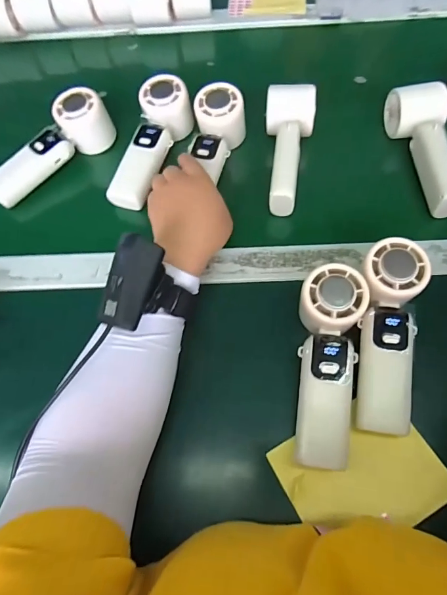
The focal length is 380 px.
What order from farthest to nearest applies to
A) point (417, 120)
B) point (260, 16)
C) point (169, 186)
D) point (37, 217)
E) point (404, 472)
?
point (260, 16)
point (37, 217)
point (417, 120)
point (169, 186)
point (404, 472)

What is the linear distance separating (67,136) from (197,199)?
8.48 inches

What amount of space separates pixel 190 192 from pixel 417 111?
0.916ft

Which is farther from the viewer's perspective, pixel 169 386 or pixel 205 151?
pixel 205 151

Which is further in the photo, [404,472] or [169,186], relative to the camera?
[169,186]

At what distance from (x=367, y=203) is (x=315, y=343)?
23.9 centimetres

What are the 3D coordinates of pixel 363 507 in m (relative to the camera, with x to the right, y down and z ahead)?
(0.109, 0.163, 0.286)

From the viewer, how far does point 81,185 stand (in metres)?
0.505

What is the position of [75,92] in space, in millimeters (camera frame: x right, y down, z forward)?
(-172, -241, 454)

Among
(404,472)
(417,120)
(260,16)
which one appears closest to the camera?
(404,472)

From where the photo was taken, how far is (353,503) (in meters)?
0.288

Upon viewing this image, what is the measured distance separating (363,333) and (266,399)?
0.622 feet

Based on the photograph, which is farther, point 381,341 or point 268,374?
point 268,374

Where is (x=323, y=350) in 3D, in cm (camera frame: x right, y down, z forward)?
(8.5, 4.5, 31.1)

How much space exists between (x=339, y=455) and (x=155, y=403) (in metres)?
0.153

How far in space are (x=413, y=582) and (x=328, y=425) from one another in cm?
11.3

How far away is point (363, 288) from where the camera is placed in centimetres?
31.1

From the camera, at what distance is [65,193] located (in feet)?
1.636

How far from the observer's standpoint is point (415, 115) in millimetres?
417

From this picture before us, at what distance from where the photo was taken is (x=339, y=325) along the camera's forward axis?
12.12 inches

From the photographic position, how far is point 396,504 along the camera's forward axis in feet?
0.931

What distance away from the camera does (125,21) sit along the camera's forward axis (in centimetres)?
57.8

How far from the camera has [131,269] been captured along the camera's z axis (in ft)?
0.932
